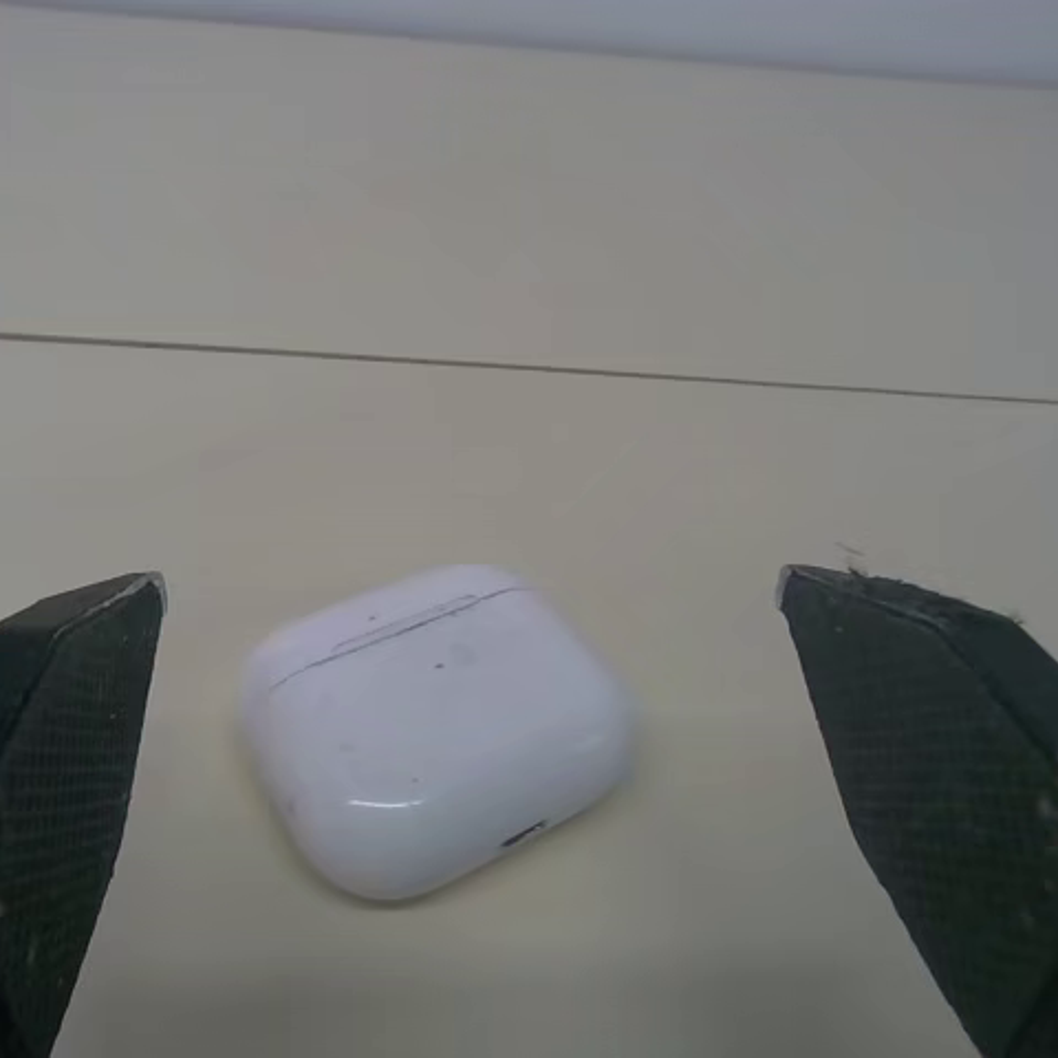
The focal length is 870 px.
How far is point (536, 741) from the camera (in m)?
0.133
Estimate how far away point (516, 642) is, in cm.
14.6
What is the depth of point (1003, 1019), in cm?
6.4
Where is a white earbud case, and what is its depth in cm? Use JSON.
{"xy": [437, 728], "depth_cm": 13.3}
